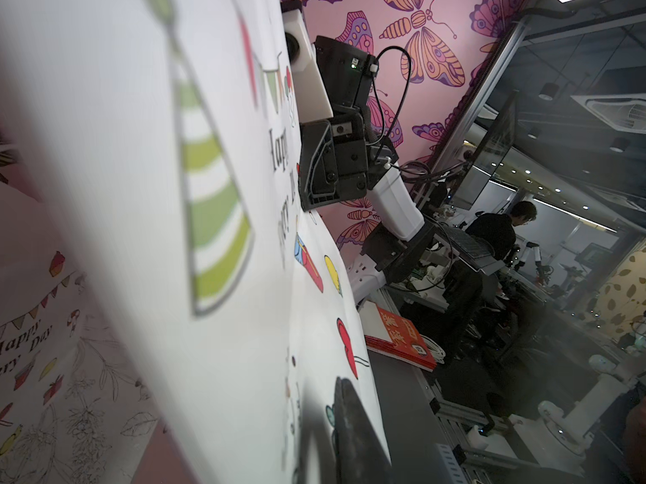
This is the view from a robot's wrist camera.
Q: Looking at this photo, what's the depth of the spot at pixel (325, 191)?
A: 0.247 meters
Q: Depth of the spot at pixel (602, 360) from the viewer?
A: 0.762 meters
Q: What is the depth value of the spot at pixel (434, 299)?
A: 1.285 meters
Q: How far does the spot at pixel (78, 416) lie from the point of view of this shot?
A: 0.401 meters
Q: Can you estimate how far the spot at pixel (606, 364) is from the spot at pixel (78, 416)?
A: 1.117 meters
